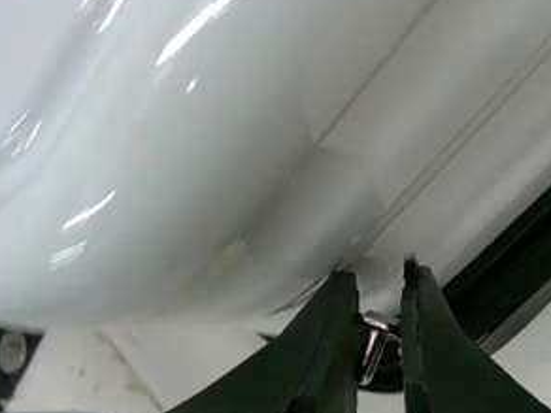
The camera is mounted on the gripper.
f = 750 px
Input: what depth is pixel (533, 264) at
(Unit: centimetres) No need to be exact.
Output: 15 cm.
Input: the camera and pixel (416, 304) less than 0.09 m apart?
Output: No.
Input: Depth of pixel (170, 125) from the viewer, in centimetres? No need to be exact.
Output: 12 cm.
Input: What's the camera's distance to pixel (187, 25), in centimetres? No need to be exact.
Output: 11 cm.
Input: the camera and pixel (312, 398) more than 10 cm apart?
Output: No.
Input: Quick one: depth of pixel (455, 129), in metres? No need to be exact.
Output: 0.13 m.
